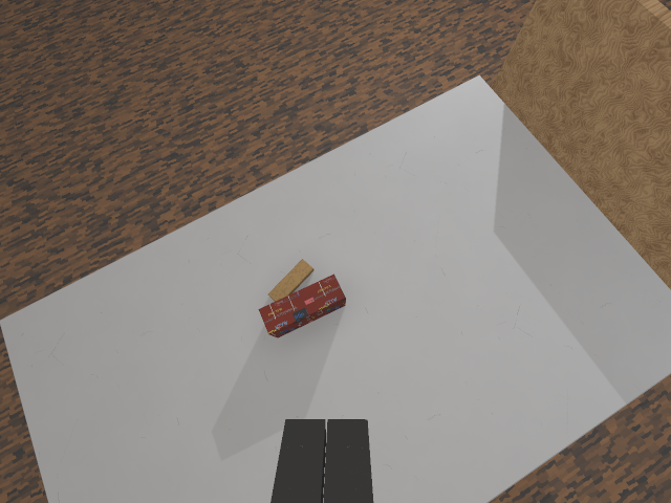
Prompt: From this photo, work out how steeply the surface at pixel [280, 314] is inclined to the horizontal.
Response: 0°.

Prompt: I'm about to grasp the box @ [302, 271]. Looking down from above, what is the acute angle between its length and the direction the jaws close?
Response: 48°.

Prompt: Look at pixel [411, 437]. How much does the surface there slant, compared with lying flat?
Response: 0°.

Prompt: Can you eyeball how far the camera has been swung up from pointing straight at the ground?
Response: 18°.

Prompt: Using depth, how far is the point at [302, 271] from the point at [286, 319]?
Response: 3.4 inches.

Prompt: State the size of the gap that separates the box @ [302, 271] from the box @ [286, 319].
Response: 0.2 inches.

